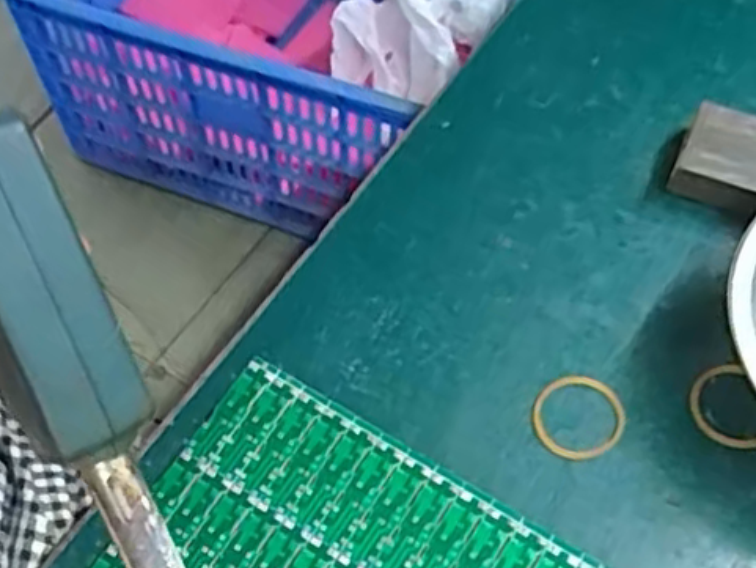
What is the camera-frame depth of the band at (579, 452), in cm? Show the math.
Opposite edges: (530, 418), (626, 418)
Physical size across the line of sight ≈ 3.4 cm
Size in pixels = 626 − 530 = 96 px
Focal length ≈ 890 px
Distance = focal length × physical size ÷ size in pixels = 890 × 3.4 ÷ 96 = 31.5 cm
